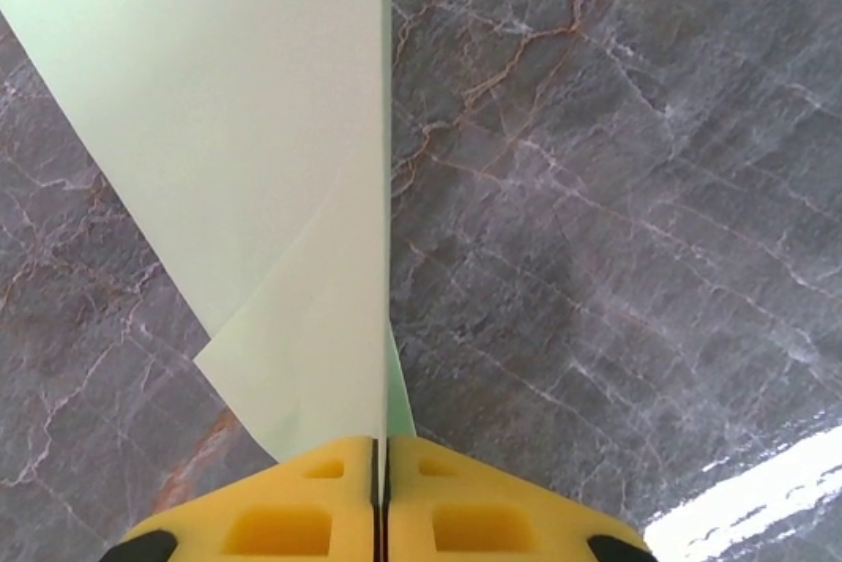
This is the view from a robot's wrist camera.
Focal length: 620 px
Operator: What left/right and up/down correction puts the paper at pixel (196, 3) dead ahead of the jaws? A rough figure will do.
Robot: left 4 cm; up 6 cm
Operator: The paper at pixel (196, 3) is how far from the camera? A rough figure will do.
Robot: about 13 cm
